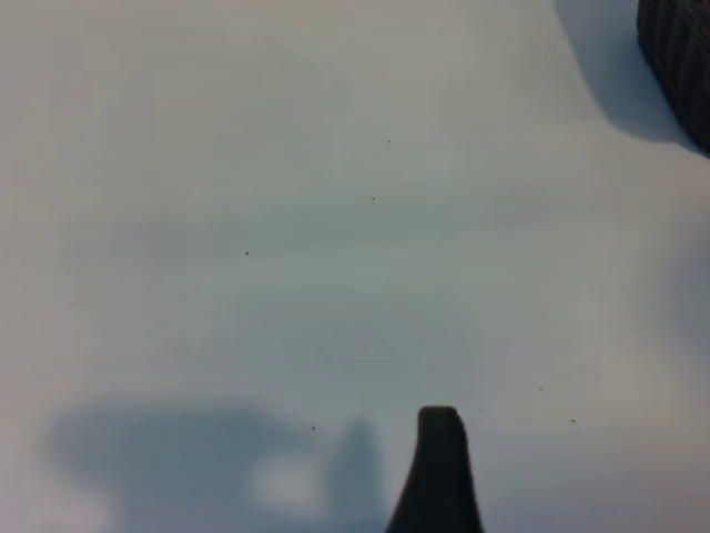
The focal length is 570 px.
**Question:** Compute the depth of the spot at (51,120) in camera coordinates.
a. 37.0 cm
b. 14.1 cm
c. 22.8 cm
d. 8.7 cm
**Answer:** a.

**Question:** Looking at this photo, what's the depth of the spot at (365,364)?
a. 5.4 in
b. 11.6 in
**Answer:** b.

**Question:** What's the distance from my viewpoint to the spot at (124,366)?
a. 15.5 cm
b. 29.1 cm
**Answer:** b.

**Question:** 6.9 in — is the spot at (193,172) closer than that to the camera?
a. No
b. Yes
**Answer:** a.

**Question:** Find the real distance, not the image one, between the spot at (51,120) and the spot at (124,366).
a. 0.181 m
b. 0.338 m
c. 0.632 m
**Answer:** a.

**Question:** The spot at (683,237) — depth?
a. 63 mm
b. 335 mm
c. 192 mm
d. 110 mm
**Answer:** b.

